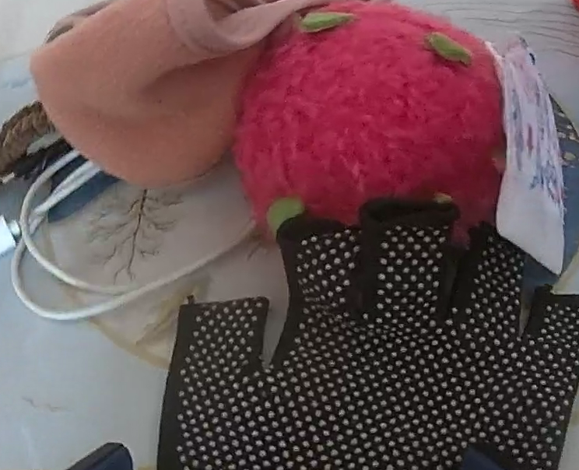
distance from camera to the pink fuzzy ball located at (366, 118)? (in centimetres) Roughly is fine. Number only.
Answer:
17
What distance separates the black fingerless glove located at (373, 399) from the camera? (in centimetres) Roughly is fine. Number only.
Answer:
16
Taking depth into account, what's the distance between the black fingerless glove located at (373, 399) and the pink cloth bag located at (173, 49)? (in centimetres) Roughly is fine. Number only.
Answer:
12
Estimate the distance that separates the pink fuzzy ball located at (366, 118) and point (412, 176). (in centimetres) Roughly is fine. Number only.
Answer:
2
